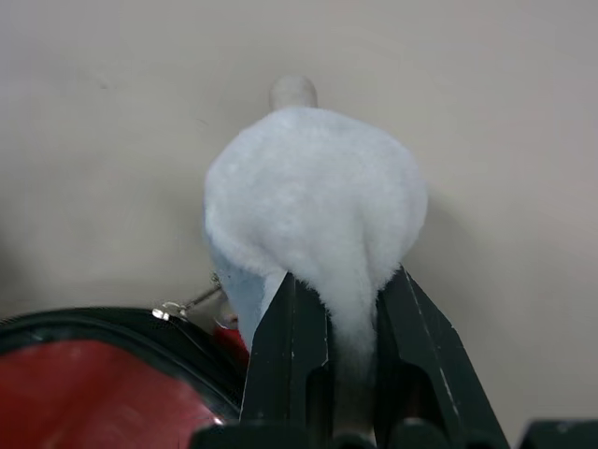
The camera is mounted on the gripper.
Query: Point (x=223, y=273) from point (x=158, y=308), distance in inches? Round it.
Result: ~2 in
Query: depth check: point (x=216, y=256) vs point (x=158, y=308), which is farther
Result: Point (x=158, y=308)
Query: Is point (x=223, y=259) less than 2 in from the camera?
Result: No
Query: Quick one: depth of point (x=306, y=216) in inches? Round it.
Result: ~3 in
